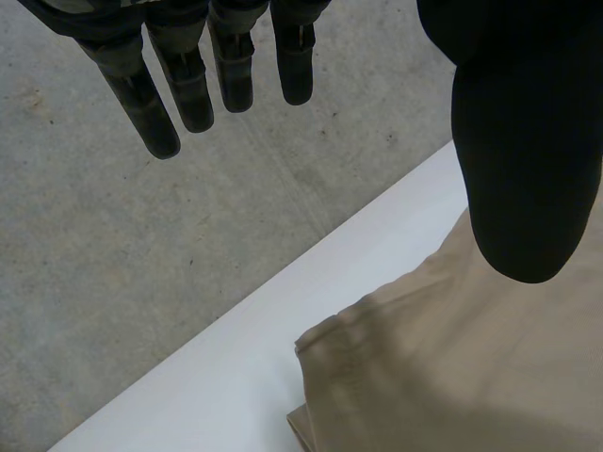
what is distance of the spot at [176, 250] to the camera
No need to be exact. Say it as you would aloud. five hundred seventy-five millimetres
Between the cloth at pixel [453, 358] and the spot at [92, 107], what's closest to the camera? the cloth at pixel [453, 358]
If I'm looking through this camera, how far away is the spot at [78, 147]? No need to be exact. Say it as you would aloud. five hundred twenty-two millimetres
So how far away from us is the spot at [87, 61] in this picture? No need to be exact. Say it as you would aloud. five hundred twenty millimetres
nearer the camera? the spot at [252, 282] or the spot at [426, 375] the spot at [426, 375]
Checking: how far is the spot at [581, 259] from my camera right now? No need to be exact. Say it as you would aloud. two hundred forty-seven millimetres
